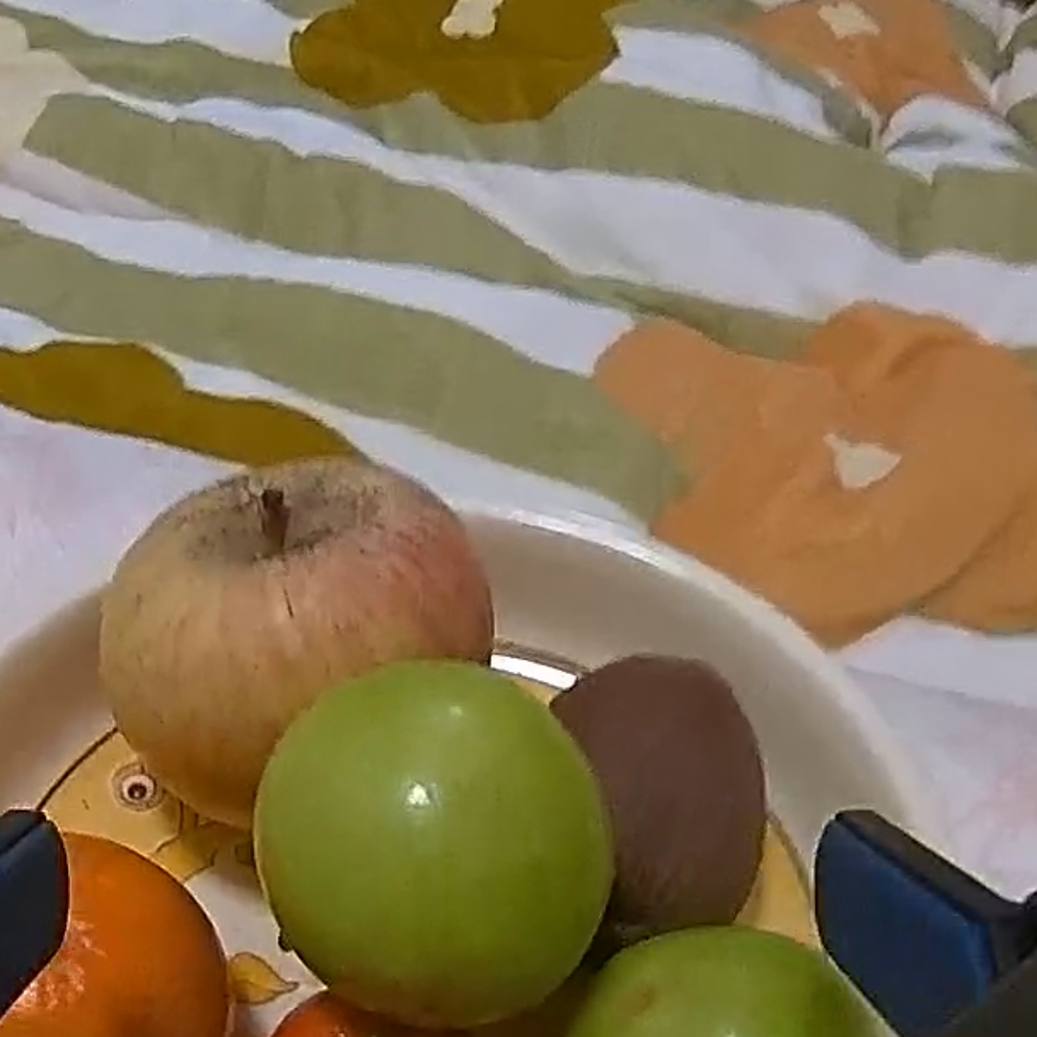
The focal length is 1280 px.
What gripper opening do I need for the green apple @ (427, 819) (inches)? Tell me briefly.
2.0 inches wide.
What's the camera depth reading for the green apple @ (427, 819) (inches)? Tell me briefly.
About 6.7 inches from the camera.
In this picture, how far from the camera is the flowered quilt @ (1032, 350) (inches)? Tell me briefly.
24.9 inches or so.
